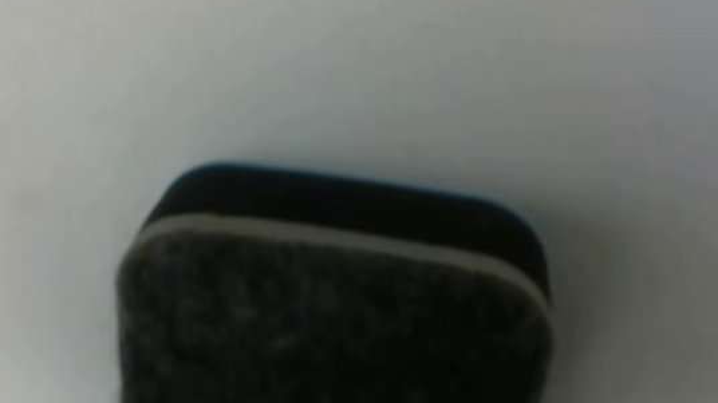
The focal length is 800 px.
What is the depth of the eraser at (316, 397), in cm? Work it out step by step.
Real size: about 4.9 cm
Edge pixels: (122, 397), (539, 397)
Apparent size = 539 - 122 = 417 px
Depth = focal length * real size / apparent size = 800 * 4.9 / 417 = 9.4 cm
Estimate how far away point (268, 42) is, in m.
0.09
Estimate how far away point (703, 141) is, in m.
0.09
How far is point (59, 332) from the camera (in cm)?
11.9
